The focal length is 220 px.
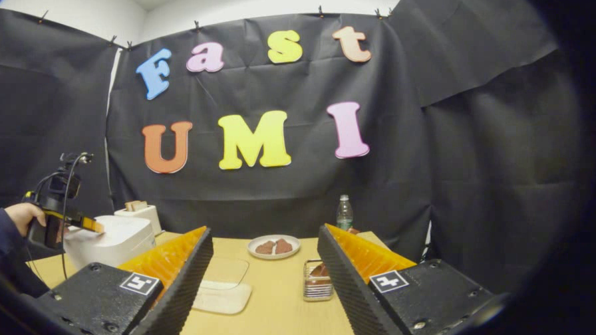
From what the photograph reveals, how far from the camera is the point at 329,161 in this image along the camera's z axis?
1012mm

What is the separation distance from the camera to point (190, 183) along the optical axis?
3.193 ft

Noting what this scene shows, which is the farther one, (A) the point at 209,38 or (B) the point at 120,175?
(A) the point at 209,38

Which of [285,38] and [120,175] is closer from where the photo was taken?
[120,175]

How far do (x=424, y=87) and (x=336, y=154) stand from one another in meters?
0.654

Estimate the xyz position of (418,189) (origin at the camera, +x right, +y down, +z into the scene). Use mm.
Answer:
(629, 142, 988)

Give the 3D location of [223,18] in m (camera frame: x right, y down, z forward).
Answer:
(-0.469, -1.160, 1.073)

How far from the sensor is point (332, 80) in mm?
1034

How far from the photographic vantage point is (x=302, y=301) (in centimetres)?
42.9

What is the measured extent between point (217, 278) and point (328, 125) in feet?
2.867

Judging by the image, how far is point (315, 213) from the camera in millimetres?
1011

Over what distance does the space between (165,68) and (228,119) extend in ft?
1.873

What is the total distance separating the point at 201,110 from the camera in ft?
3.300

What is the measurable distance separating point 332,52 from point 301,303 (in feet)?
4.200

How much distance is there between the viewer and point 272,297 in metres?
0.449

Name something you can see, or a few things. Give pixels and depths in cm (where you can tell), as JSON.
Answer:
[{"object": "table", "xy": [274, 321]}, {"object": "holder", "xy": [317, 288], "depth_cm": 41.0}]

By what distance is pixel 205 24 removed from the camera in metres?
1.040
